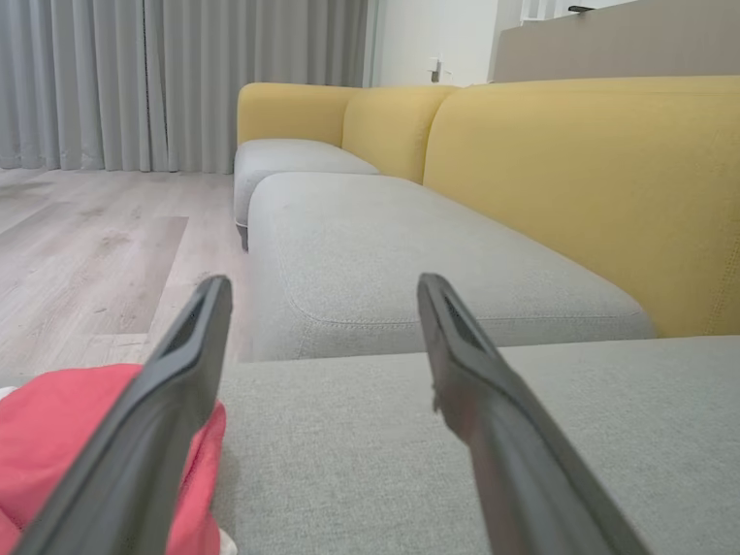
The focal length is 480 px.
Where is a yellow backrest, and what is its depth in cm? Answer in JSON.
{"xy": [711, 183], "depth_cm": 65.1}
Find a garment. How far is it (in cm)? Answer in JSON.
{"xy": [25, 428], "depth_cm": 26.1}
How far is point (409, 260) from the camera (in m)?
0.72
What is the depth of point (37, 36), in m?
3.00
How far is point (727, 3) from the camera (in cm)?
91.9
